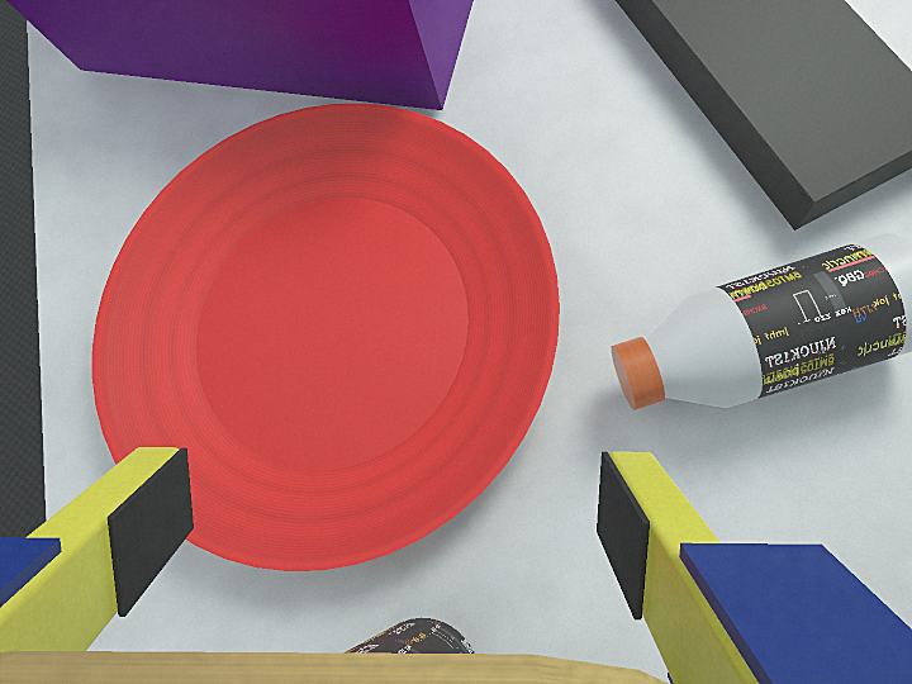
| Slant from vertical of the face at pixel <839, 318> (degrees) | 72 |
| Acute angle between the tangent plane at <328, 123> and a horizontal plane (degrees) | 27 |
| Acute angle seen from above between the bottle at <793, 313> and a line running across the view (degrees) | 16 |
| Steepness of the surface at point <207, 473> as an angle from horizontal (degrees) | 23 |
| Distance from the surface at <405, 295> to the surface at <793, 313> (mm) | 181 |
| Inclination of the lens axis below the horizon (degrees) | 71 |
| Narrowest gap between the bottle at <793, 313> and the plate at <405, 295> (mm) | 24 |
